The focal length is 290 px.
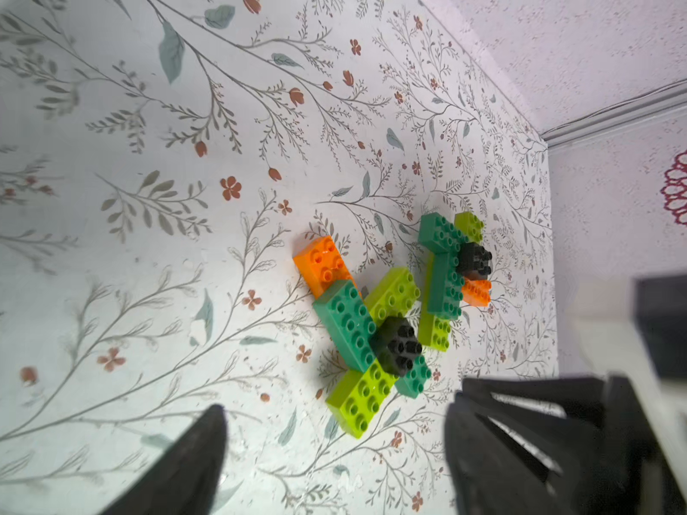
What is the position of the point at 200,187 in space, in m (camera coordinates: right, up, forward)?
(-0.100, 0.046, 0.200)

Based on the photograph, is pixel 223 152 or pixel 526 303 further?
pixel 526 303

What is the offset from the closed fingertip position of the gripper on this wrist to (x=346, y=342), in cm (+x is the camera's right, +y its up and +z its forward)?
(0.3, -1.2, 12.8)

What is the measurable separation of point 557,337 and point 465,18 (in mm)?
648

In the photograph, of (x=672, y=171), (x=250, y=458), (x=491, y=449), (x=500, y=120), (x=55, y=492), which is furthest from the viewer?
(x=672, y=171)

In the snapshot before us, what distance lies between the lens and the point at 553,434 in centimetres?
16.6

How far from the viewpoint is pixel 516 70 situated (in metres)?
0.581

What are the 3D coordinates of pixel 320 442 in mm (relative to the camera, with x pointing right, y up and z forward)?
(-19, -144, 241)

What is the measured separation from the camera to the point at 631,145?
0.639 metres

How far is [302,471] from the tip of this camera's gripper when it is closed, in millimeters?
174

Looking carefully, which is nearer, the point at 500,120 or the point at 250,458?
the point at 250,458

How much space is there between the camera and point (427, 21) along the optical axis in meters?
0.403

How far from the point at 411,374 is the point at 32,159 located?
0.290 metres

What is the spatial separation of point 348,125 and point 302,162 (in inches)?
2.88

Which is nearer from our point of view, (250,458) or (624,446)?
(624,446)

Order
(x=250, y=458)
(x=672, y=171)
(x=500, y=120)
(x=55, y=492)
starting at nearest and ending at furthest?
(x=55, y=492) < (x=250, y=458) < (x=500, y=120) < (x=672, y=171)

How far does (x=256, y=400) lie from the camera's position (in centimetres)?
21.1

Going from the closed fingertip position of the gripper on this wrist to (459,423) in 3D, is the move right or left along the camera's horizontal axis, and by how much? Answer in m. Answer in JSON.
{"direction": "right", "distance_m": 0.035}

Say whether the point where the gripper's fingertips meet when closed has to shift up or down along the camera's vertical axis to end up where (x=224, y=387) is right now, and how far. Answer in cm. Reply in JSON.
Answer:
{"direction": "down", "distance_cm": 3.4}

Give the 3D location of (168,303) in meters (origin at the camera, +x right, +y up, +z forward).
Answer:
(-0.112, -0.027, 0.182)

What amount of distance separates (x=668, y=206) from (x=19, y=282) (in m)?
0.932

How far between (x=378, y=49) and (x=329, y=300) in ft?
0.929

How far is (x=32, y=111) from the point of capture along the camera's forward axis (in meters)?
0.151

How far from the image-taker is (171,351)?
181 millimetres

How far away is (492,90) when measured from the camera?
1.702 ft

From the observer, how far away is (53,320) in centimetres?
15.0
